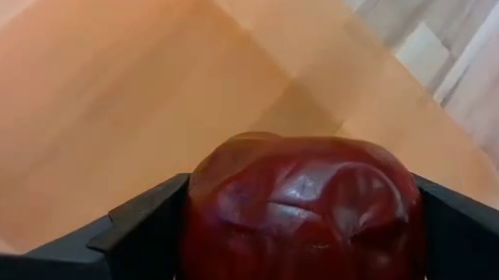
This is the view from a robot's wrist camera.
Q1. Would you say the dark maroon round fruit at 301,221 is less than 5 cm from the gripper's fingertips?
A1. Yes

